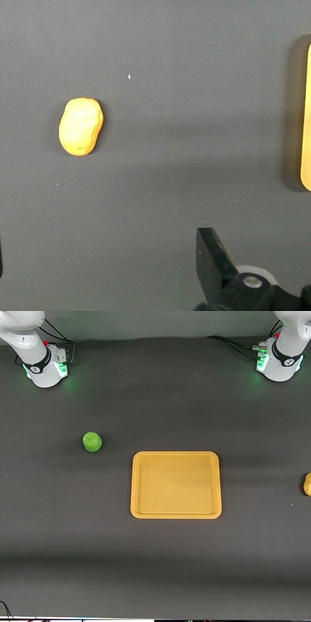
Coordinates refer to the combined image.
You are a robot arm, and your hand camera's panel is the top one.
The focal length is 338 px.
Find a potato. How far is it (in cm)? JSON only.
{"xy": [81, 126], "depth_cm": 50.9}
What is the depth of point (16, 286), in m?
0.621
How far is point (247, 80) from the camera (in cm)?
53.6
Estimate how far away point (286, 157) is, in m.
0.562
